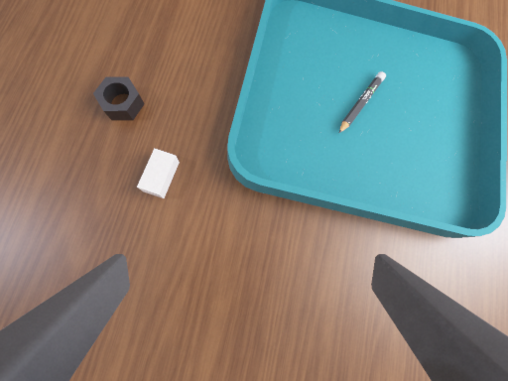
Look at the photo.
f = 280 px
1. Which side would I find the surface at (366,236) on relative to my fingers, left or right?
Right, I think.
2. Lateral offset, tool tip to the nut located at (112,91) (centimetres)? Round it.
Estimate: 15 cm left.
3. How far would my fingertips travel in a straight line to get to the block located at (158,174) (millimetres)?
Around 182 mm to the block located at (158,174).
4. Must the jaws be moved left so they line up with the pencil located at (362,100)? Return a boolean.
False
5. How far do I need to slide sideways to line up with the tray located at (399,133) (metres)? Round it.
Just about 0.17 m right.
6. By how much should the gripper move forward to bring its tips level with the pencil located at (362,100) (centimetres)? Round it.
23 cm along the approach axis.
